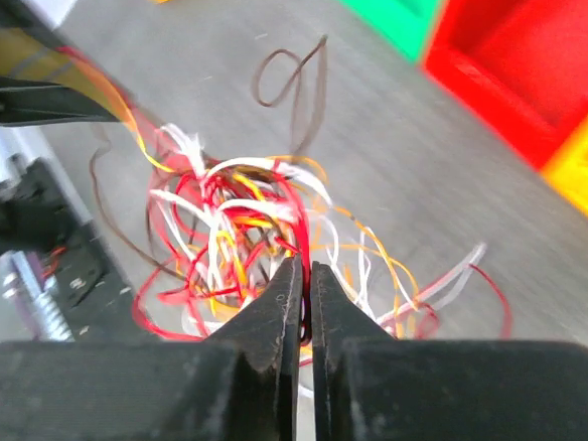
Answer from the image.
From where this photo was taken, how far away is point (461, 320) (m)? 0.317 metres
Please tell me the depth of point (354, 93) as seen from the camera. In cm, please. 38.1 centimetres
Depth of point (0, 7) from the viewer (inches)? 9.6 inches
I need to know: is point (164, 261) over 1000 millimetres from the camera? nope
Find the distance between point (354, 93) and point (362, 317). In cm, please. 32.0 centimetres
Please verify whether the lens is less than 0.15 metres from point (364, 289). nope
